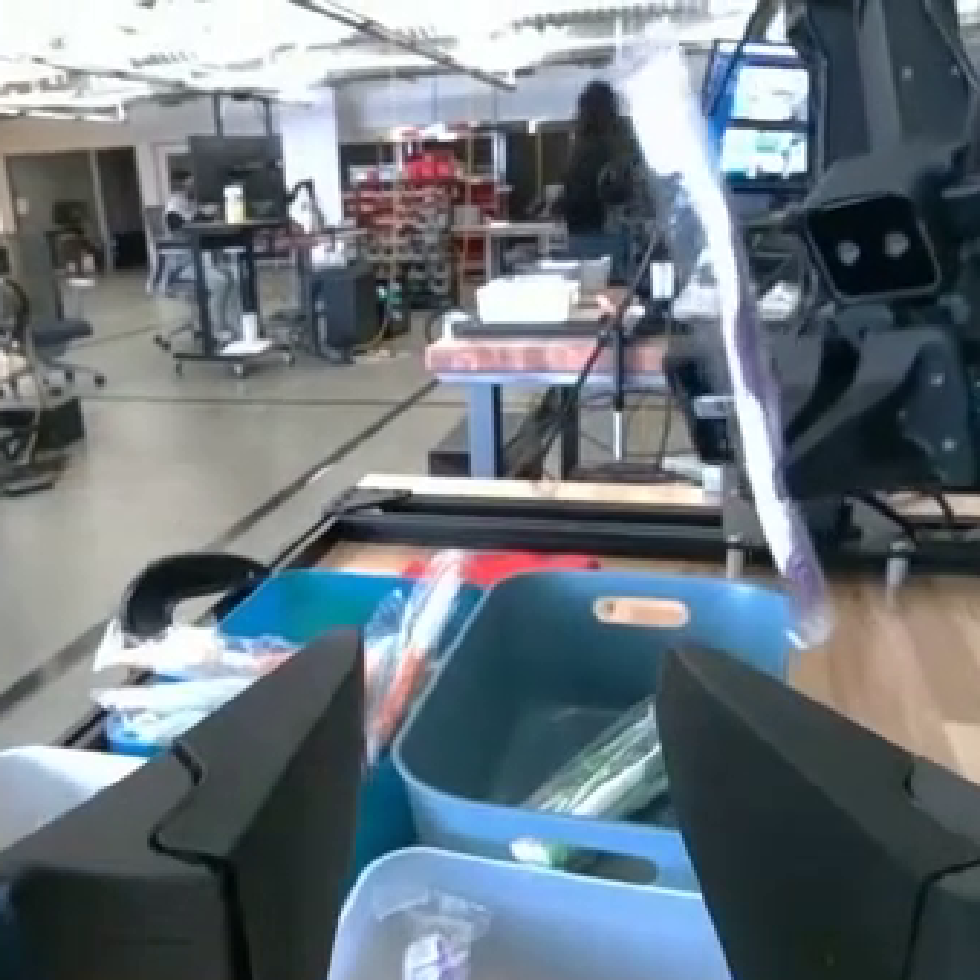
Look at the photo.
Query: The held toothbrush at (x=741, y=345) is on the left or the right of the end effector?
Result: right
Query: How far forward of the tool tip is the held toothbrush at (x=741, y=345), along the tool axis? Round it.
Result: 20 cm
